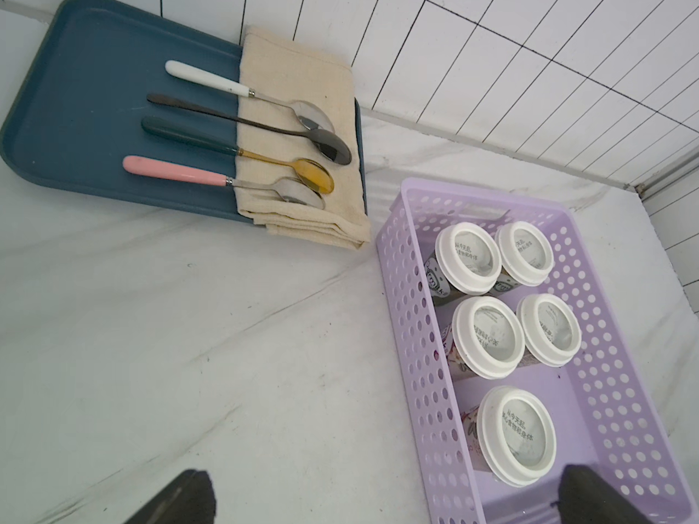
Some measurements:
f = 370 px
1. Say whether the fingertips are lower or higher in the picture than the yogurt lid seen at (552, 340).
lower
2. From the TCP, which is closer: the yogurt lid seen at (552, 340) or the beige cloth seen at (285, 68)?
the yogurt lid
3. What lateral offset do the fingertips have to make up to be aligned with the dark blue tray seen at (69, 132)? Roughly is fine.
26 centimetres to the left
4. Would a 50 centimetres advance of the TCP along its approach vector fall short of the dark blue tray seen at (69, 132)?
no
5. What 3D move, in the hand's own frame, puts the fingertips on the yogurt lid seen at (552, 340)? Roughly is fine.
18 centimetres to the right / 14 centimetres down / 24 centimetres forward
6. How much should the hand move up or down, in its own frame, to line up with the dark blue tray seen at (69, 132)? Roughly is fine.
5 centimetres up
